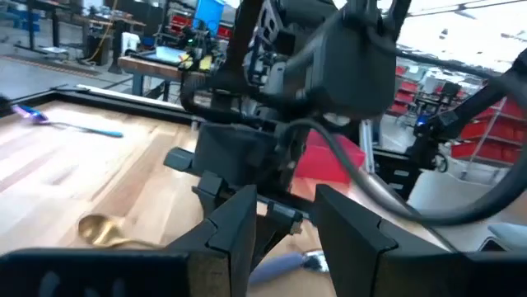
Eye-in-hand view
The gold spoon, relative to the gripper: left side or right side?
Answer: left
How far are you from the lavender handle at pixel <286, 263>? Measure from the fingertips. Report lengths in millimetres.
Answer: 205
Along the gripper's pointing direction, how far is the fingertip plane from the gold spoon? Report lengths in millimetres.
Answer: 119
